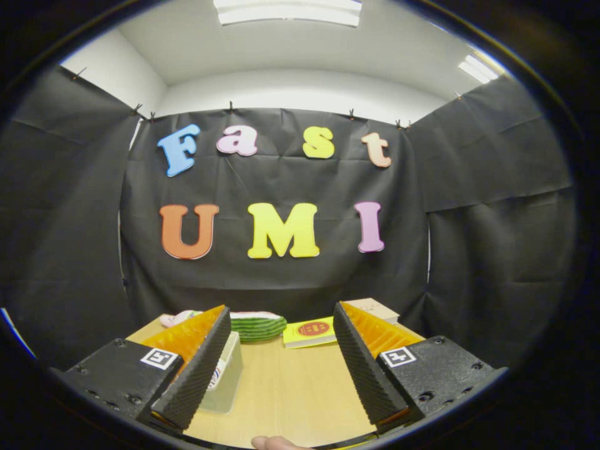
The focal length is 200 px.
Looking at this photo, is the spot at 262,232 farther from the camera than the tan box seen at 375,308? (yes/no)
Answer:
Yes.
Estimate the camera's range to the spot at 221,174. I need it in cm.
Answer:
99.7 cm.
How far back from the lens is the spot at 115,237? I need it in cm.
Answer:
77.1 cm.
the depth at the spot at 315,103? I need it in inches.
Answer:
45.8 in.
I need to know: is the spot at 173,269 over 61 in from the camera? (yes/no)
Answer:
No.
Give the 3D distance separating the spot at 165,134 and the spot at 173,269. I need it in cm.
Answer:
99.3 cm.
